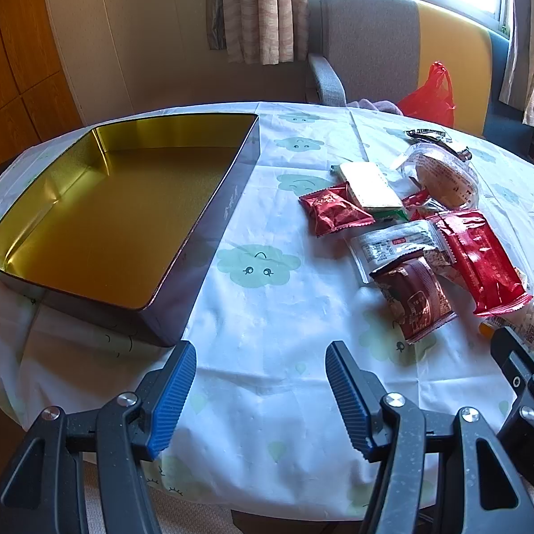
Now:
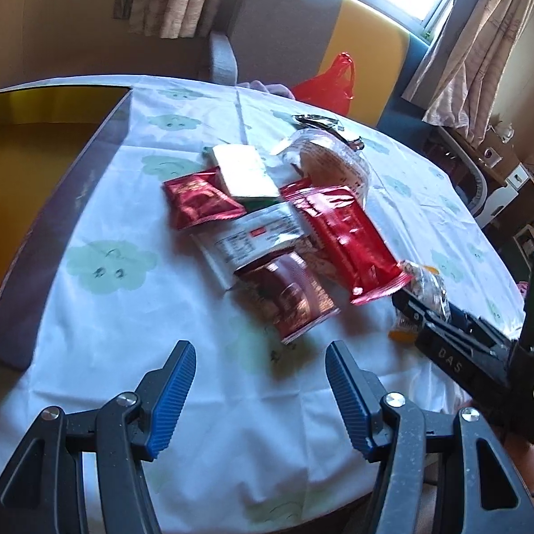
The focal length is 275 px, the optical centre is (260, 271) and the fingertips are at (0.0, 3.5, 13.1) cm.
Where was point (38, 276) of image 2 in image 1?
[191, 271]
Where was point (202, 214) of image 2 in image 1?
[338, 223]
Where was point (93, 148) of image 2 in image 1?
[235, 168]
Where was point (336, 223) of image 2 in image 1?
[468, 242]
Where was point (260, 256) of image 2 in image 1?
[394, 259]
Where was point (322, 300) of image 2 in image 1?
[442, 305]
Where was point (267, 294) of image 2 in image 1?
[397, 296]
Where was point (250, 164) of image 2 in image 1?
[374, 179]
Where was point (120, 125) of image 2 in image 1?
[252, 148]
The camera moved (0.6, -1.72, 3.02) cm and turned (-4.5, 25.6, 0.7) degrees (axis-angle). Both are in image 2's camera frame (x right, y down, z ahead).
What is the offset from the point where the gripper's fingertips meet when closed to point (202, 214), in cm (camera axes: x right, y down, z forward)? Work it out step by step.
Match in image 1: (338, 223)
Lens distortion: small
Without the rotation = (338, 223) rotated by (4.5, -25.6, -0.7) degrees = (212, 201)
Disparity in y = 201 - 214 = -13 px
Pixels from centre = 201 - 271 = -70 px
Depth = (focal length * move down - pixels from centre * move ahead) / disparity = (275 * (-1.72) - (-70) * 3.02) / (-13) = (-473 - (-211.4)) / (-13) = -261.6 / (-13) = 20.1 cm
Right of the camera = (x - centre x) * depth / focal length = (202 - 260) * 20.1 / 275 = -4.2 cm
Down from the camera = (y - centre y) * depth / focal length = (214 - 271) * 20.1 / 275 = -4.2 cm
Offset = (right, down, depth) - fingertips = (-4.2, -4.2, 20.1) - (0.0, 3.5, 13.1) = (-4.2, -7.7, 7.0) cm
Between the fingers? no
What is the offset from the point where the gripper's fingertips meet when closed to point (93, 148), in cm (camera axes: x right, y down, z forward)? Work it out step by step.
Match in image 1: (235, 168)
Lens distortion: too large to triangulate
Estimated depth ~ 16.4 cm
Right of the camera ~ -12.6 cm
Down from the camera ~ -9.3 cm
Offset = (right, down, depth) - fingertips = (-12.6, -9.3, 16.4) - (0.0, 3.5, 13.1) = (-12.6, -12.8, 3.3) cm
Between the fingers? no
